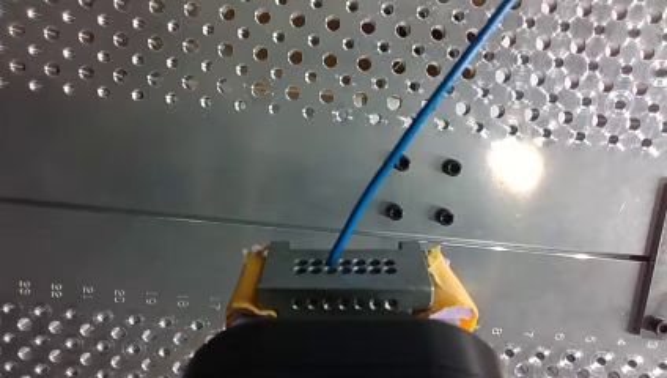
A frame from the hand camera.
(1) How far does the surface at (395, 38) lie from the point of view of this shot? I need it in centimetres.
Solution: around 27.0 cm
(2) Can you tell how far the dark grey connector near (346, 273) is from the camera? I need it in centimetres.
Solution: around 11.2 cm
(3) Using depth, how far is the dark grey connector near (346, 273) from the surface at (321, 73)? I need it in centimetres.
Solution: around 18.6 cm
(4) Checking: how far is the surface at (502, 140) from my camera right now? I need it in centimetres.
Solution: around 28.0 cm
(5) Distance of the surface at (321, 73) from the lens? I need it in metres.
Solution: around 0.274 m
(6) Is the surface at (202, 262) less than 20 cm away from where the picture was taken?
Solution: nope
